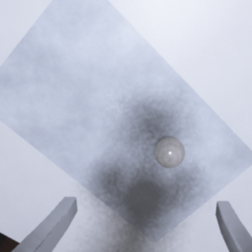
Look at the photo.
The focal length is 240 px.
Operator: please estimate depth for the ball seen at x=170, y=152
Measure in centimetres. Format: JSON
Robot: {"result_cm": 33.2}
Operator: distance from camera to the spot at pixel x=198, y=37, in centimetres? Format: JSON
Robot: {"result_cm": 32.3}
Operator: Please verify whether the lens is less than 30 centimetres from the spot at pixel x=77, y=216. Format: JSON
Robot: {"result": false}
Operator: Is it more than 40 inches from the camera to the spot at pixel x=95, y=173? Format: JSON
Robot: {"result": false}
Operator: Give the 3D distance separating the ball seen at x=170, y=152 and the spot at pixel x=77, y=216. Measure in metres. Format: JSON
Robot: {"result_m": 0.216}
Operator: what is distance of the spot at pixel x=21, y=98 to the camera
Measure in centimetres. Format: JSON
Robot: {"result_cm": 38.5}
